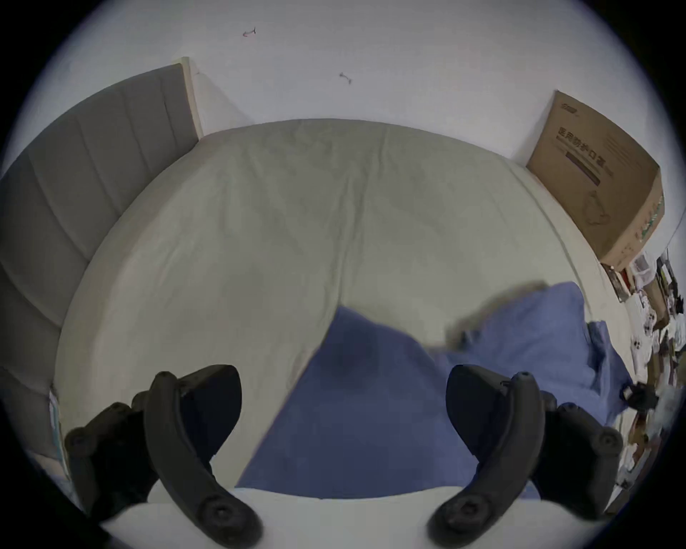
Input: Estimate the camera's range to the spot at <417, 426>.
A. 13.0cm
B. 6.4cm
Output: A
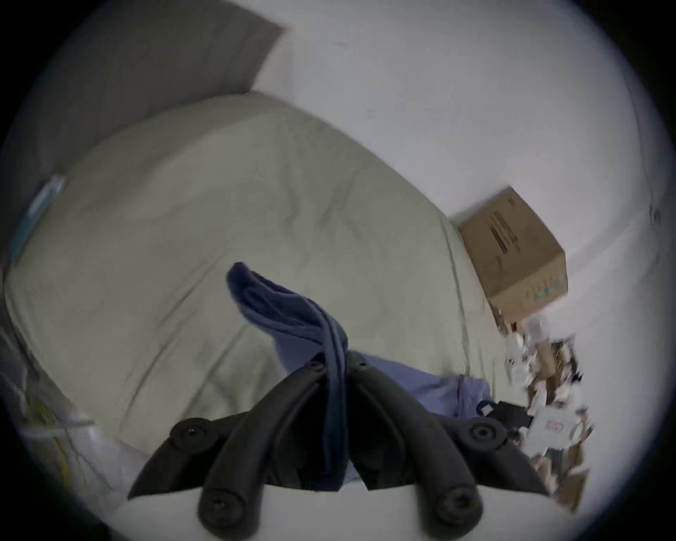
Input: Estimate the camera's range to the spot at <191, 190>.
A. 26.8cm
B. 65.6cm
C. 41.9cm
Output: A
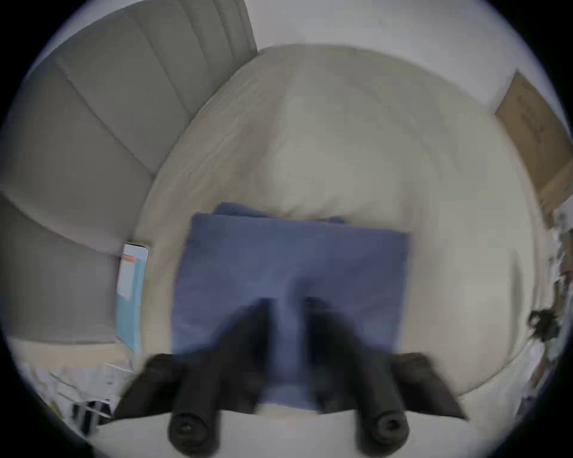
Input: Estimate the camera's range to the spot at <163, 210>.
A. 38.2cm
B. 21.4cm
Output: B
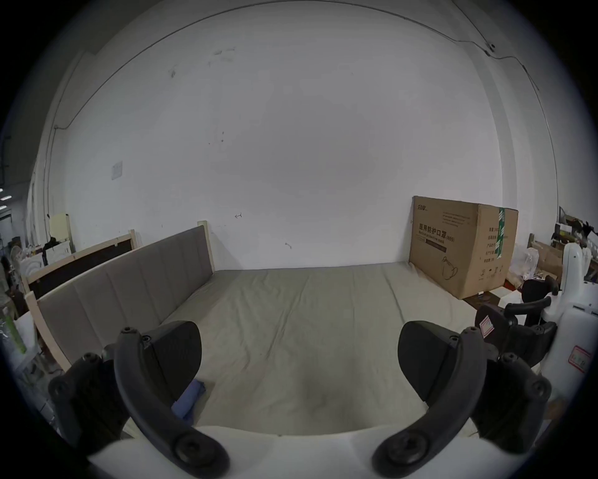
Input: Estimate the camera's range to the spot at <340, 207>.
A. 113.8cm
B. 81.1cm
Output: A
